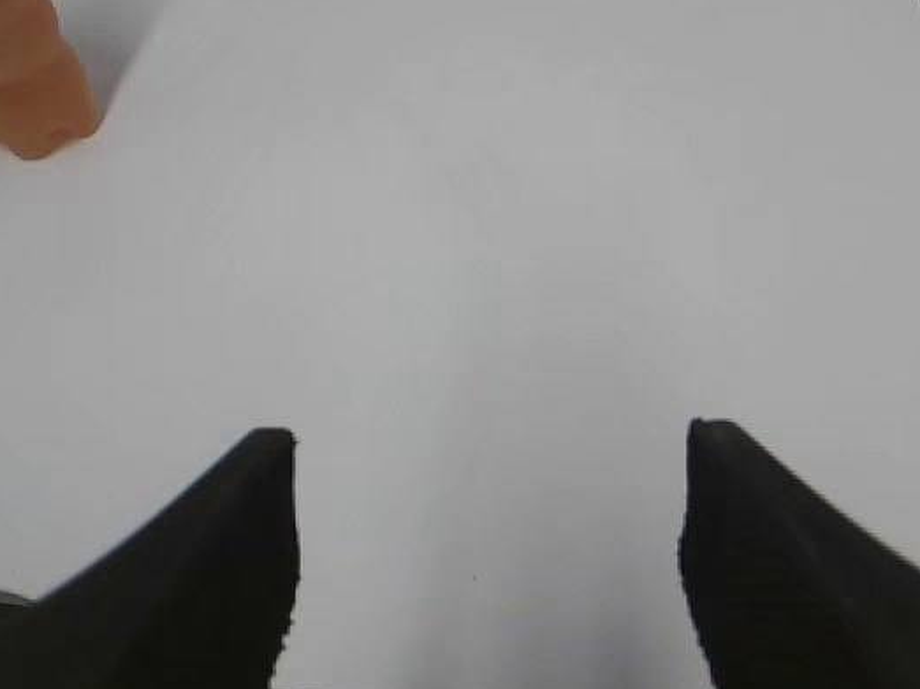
What direction, left or right, puts the gripper in line with the bottle?
left
How far does the arm still need to advance before the fingertips are even with the bottle in inches?
roughly 12.8 in
